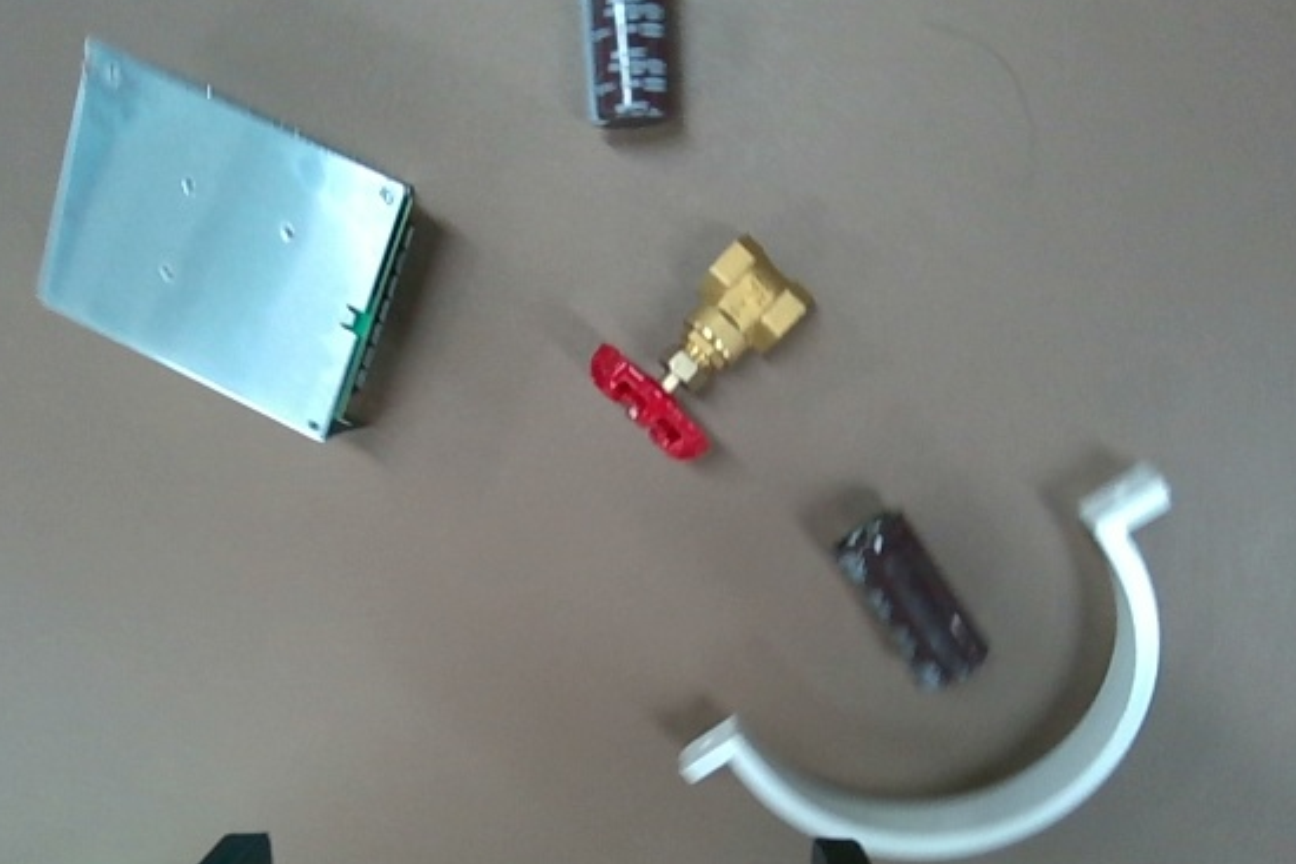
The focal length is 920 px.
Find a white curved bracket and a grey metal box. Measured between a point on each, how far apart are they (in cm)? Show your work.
White curved bracket: pixel (1063, 775), depth ~ 33.8 cm
Grey metal box: pixel (227, 236), depth ~ 32.9 cm
Offset in the image plane ~ 36.6 cm
Depth offset = 33.8 - 32.9 = 0.9 cm
Straight-line distance = sqrt(offset in the image plane**2 + depth offset**2) = sqrt(36.6**2 + 0.9**2) = 36.6 cm
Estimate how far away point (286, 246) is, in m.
0.325
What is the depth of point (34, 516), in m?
0.426
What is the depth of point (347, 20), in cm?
33.6
